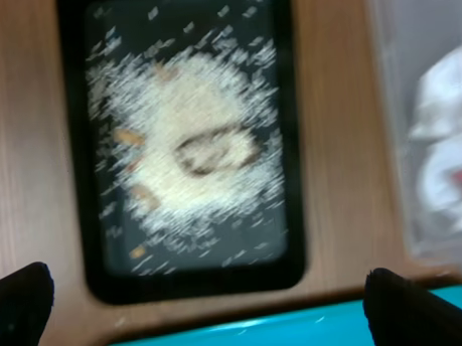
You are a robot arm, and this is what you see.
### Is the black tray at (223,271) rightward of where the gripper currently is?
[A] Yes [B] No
A

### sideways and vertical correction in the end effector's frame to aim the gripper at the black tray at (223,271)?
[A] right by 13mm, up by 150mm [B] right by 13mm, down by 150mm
B

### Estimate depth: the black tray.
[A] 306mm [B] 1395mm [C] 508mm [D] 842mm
A

